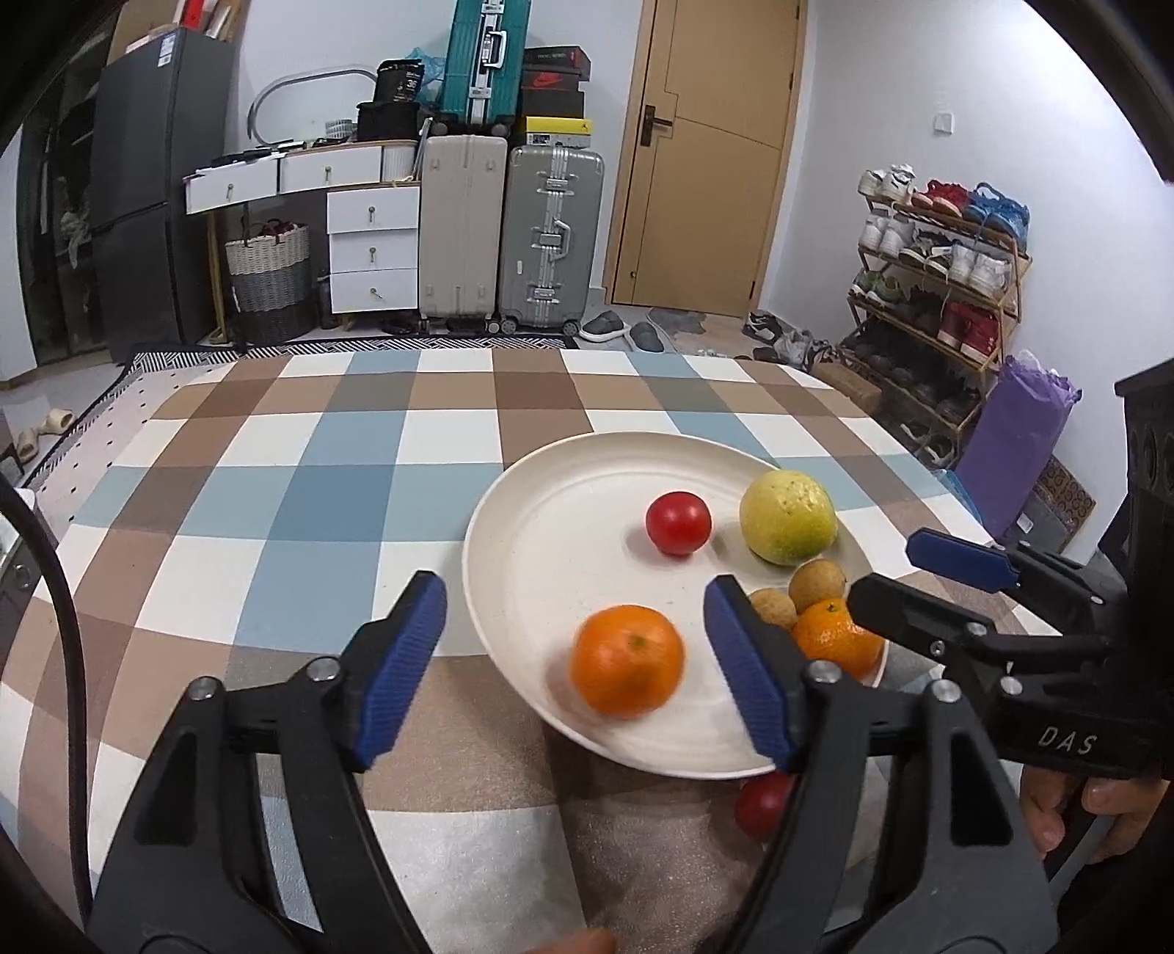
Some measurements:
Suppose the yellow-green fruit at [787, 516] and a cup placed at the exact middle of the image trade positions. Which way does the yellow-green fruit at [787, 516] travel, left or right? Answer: Left.
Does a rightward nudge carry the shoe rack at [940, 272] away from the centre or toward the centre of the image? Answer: Away from the centre.
